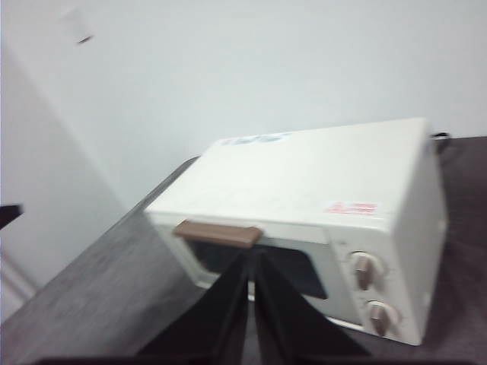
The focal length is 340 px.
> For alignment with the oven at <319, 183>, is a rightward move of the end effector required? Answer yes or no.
Yes.
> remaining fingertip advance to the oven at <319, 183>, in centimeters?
I'd say 26.0 centimeters.
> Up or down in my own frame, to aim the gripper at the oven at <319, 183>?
Go down.
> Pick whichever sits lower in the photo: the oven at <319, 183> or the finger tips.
In the photo, the finger tips appear lower than the oven at <319, 183>.
